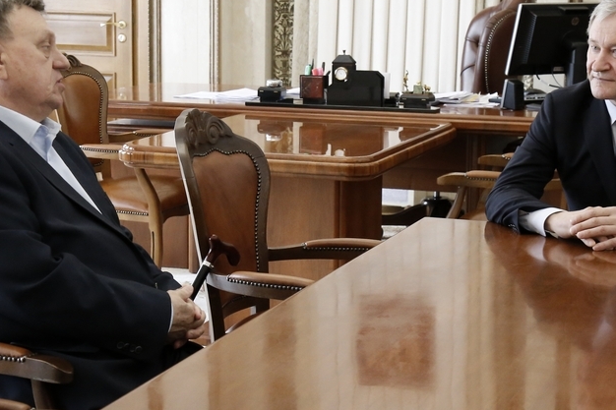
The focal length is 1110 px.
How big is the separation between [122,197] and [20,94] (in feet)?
7.03

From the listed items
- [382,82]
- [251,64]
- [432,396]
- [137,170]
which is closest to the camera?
[432,396]

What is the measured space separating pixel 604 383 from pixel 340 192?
2289 millimetres

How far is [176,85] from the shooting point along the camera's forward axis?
6.01m

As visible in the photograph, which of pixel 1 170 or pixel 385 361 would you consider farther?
pixel 1 170

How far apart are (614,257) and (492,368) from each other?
2.94ft

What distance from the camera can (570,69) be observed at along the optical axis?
16.9 feet

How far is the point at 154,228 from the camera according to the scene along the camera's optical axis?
4.22 metres

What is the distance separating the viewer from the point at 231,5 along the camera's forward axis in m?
7.43

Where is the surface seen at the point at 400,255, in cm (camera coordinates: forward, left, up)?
(245, -20, -11)

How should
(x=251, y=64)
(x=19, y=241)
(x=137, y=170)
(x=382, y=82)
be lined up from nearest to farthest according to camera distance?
(x=19, y=241) → (x=137, y=170) → (x=382, y=82) → (x=251, y=64)

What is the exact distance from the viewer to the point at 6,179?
7.06ft

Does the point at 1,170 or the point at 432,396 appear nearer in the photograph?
the point at 432,396

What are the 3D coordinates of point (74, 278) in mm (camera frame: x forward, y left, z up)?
(2143, 455, -144)

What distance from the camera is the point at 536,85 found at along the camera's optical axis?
701 cm

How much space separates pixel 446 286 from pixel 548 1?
16.3 ft

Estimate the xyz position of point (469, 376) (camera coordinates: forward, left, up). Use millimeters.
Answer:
(1636, -237, -251)

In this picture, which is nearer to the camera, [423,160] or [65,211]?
[65,211]

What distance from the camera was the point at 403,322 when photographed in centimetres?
192

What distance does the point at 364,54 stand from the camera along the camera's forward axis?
286 inches

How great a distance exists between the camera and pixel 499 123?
4543mm

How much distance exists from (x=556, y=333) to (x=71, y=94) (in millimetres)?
3267

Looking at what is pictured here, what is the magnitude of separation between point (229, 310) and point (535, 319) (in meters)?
1.24
